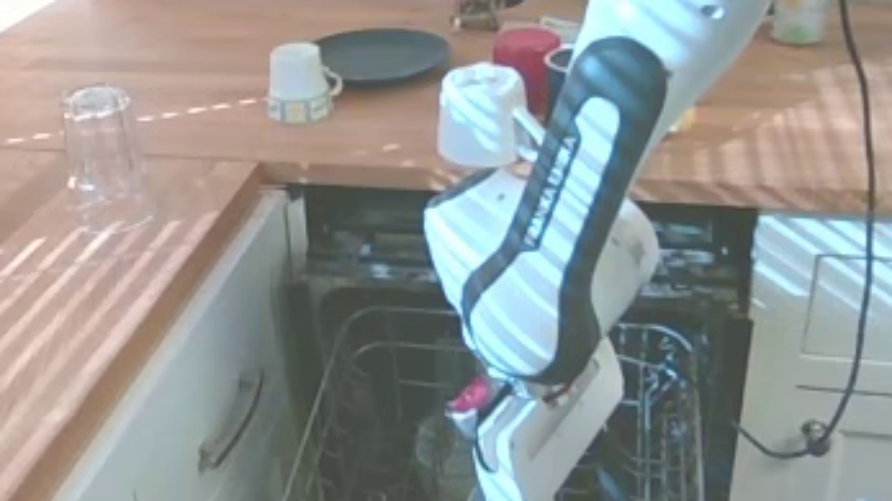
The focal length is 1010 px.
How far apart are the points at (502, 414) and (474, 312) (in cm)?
14.5
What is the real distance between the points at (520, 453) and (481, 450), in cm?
3.3
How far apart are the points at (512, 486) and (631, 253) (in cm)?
20.4
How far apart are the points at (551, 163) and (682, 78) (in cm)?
9.5
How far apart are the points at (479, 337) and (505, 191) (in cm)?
13.4
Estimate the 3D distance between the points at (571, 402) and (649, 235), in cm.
18.1
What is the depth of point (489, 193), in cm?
79.4
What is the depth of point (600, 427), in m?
0.873
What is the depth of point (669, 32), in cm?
61.4
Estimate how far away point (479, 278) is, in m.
0.705
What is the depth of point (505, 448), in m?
0.778
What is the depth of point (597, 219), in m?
0.641
